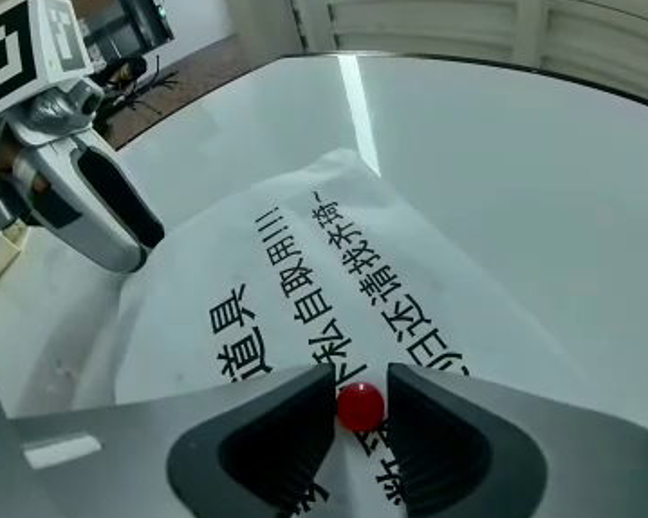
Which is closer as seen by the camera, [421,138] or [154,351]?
[154,351]

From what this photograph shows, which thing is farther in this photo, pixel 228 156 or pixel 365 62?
pixel 365 62

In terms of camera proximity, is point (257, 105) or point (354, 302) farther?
point (257, 105)

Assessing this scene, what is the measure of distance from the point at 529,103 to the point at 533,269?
0.208 meters

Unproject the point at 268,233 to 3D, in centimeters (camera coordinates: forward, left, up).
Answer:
(18.3, 3.8, 1.7)

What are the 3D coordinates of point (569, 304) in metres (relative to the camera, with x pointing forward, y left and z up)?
(0.098, -0.114, -0.024)

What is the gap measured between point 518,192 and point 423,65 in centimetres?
28.6

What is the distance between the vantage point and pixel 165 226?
0.757ft

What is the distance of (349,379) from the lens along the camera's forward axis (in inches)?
4.50

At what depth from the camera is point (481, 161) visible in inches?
6.66

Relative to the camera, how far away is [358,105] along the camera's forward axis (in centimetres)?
27.2

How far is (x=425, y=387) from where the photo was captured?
0.273 feet

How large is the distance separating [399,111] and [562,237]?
0.195 metres

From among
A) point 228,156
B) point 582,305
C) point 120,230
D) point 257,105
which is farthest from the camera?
point 257,105

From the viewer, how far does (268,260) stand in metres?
0.168

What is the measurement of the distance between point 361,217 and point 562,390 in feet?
0.456

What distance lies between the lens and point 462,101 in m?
0.227

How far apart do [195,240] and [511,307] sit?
0.210 metres

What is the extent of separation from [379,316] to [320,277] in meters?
0.041

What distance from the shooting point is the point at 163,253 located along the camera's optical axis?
207 millimetres

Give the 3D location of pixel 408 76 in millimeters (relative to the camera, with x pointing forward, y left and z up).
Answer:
(296, -104, 236)

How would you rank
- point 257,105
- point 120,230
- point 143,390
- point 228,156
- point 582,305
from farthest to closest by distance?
point 257,105 > point 228,156 > point 120,230 > point 143,390 > point 582,305

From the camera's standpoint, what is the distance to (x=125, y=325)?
0.577 ft
